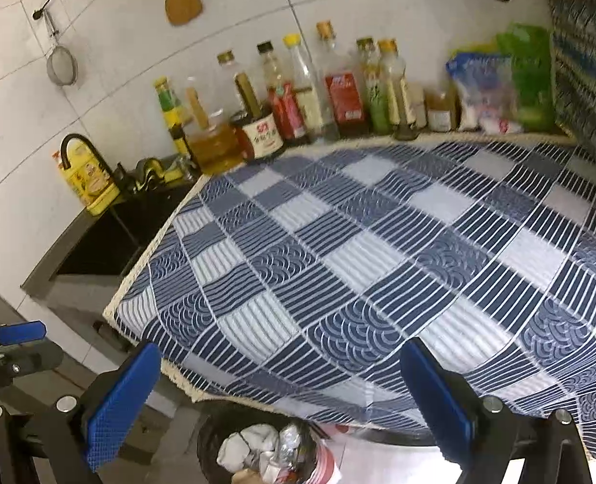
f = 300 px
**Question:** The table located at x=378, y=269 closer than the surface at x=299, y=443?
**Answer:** yes

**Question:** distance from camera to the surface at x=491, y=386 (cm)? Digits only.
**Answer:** 24.6

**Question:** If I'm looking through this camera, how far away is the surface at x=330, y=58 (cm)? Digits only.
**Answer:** 53.0

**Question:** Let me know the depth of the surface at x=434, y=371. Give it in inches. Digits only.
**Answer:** 3.5

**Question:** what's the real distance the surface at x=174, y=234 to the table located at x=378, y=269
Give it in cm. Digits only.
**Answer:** 38.3

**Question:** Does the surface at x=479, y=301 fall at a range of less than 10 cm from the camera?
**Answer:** no

